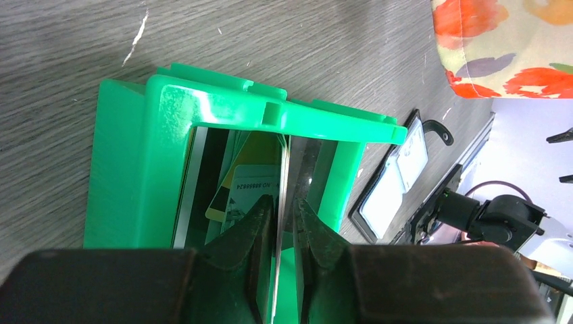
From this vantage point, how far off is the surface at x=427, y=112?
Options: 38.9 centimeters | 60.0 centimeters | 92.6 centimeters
38.9 centimeters
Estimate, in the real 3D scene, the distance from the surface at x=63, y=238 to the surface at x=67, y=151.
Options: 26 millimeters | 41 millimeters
41 millimeters
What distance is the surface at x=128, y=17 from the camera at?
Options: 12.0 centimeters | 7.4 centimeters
12.0 centimeters
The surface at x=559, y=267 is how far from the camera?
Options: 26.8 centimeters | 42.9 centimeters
42.9 centimeters
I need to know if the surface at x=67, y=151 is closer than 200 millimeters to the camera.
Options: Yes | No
Yes
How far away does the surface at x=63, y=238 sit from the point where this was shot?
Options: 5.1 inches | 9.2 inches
5.1 inches
